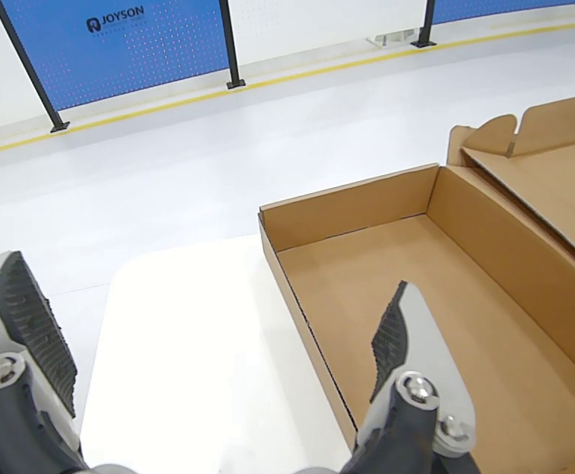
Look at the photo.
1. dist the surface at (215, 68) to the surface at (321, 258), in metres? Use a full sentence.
The actual distance between the surface at (215, 68) and the surface at (321, 258) is close to 2.54m.
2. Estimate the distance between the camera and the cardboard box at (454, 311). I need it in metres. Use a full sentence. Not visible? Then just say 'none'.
The depth of the cardboard box at (454, 311) is 0.37m.
